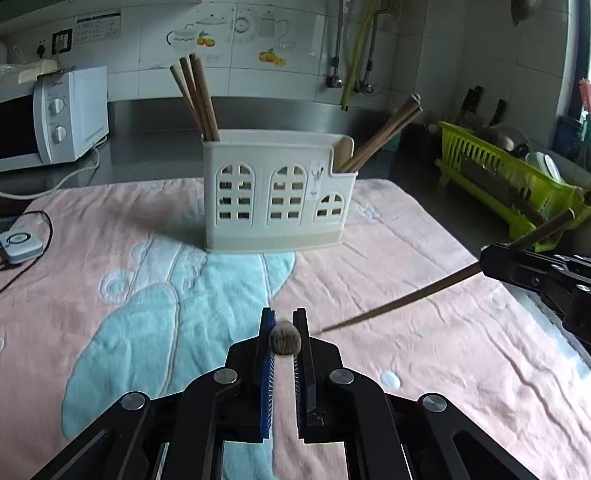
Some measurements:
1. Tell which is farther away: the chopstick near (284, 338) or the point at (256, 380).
The chopstick near (284, 338).
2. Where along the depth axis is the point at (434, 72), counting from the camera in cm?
95.6 centimeters.
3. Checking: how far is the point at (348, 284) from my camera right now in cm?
35.7 centimeters.
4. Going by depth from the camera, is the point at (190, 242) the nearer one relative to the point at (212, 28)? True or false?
True.
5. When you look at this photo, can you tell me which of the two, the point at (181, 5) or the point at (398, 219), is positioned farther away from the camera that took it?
The point at (181, 5).
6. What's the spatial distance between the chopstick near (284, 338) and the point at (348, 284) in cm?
26.3 centimeters.
